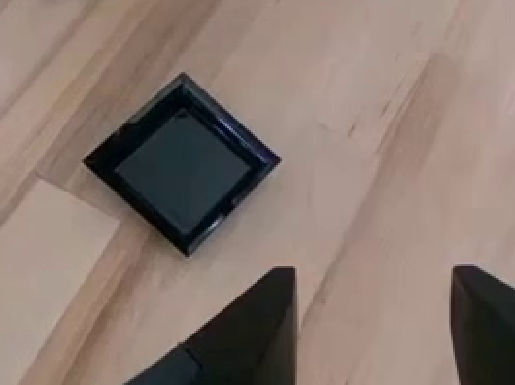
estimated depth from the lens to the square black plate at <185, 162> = 29.0 centimeters
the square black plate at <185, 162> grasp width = 6.1 centimeters
